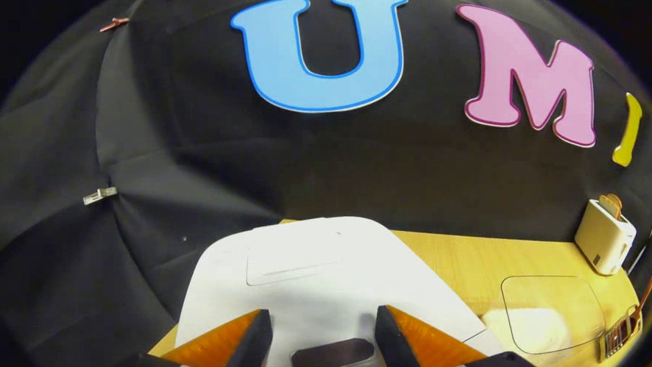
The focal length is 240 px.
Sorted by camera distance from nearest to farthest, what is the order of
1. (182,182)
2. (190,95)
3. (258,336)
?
(258,336) < (190,95) < (182,182)

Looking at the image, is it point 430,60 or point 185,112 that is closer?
point 430,60

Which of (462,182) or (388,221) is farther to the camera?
(388,221)

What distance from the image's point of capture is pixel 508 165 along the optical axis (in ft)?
1.23

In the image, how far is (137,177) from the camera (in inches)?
19.85

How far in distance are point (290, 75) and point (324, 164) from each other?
0.22m

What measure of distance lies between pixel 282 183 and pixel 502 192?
0.51 meters

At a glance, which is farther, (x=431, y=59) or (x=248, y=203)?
(x=248, y=203)

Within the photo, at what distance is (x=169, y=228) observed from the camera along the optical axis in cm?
57.1

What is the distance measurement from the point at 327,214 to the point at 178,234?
1.477ft

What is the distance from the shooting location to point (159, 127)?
505mm

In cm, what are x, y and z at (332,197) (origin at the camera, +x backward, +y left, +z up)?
(-53.7, -1.4, -3.6)

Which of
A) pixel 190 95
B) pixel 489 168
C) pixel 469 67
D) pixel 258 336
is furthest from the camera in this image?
pixel 190 95

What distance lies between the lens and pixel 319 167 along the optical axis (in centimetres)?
49.7

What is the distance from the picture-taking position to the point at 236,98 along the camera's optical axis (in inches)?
17.41

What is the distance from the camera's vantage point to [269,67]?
39.4cm

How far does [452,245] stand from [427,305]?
42.2 cm

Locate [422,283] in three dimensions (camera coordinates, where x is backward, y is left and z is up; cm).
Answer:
(-17.6, -8.5, -9.6)

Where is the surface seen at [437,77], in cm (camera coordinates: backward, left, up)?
(-33.7, -18.6, 21.6)

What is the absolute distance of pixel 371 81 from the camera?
0.37 meters

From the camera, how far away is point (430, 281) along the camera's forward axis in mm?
177

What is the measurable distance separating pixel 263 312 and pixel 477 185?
1.561 feet

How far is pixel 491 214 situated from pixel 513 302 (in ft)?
0.78
